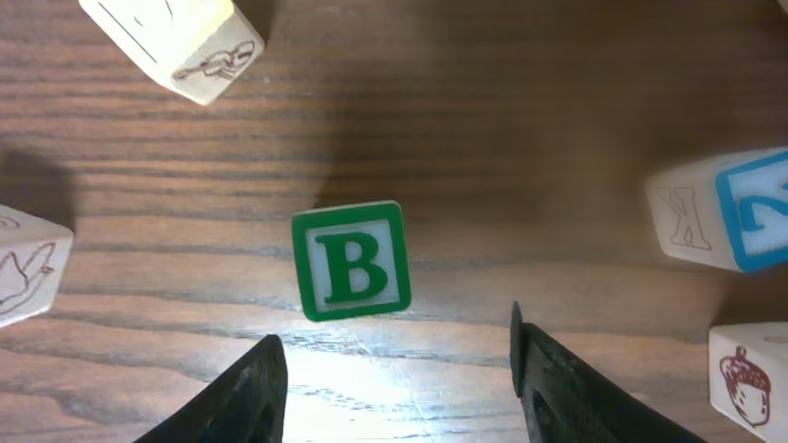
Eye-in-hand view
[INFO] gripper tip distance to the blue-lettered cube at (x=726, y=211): 10.2 cm
